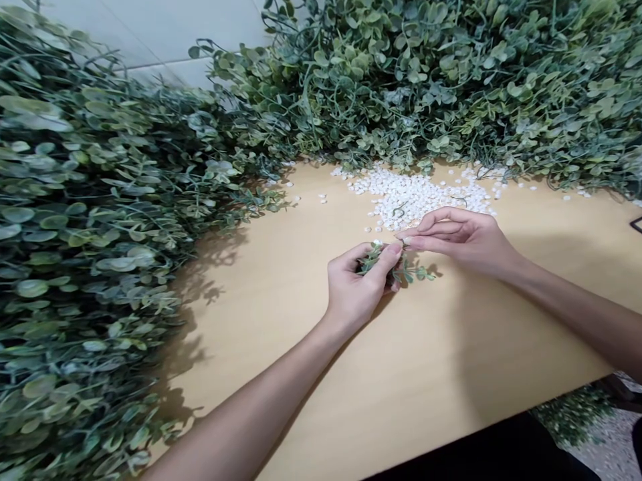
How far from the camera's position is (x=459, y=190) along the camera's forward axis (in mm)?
285

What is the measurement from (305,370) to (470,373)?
0.16m

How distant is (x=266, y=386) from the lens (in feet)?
0.71

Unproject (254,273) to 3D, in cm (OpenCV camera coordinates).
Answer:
(-8.1, 5.8, 34.0)

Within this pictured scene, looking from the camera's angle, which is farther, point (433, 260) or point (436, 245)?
point (433, 260)

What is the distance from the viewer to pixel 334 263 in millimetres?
232

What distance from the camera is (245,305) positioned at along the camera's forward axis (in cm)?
32.1

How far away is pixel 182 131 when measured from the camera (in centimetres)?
35.4

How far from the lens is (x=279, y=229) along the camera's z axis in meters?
0.36

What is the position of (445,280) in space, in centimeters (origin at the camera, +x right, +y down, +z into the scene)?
(15.0, 6.7, 23.7)

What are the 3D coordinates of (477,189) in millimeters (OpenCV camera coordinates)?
(233, -107, 275)

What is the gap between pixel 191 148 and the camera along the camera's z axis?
38.1 centimetres

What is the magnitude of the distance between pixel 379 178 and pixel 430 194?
0.09 metres

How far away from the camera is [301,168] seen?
0.42 metres

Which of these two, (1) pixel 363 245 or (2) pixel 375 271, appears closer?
(2) pixel 375 271

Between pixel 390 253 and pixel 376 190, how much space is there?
6.88 inches

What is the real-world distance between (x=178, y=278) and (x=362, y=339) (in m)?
0.27

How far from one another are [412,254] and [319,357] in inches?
6.91

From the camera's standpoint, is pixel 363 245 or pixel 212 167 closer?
pixel 363 245

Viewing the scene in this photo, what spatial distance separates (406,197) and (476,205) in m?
0.11

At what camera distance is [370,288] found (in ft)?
0.65
